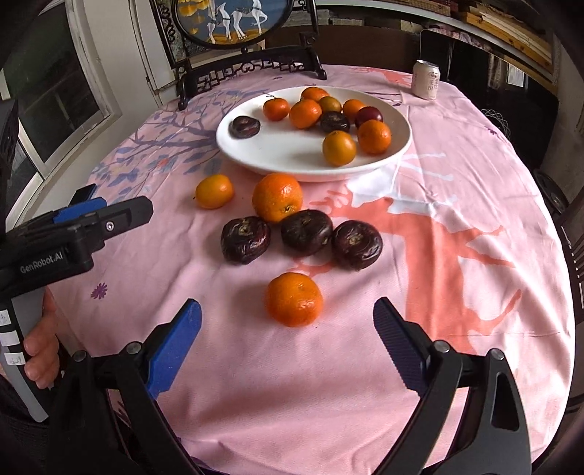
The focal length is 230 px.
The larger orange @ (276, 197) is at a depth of 18 centimetres.
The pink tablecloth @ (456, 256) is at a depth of 16 centimetres.
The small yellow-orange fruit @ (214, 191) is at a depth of 21 centimetres.
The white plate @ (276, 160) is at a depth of 25 centimetres.
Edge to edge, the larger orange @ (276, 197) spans 4 centimetres.
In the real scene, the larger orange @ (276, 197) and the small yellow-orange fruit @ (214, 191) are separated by 7 centimetres, point to point.
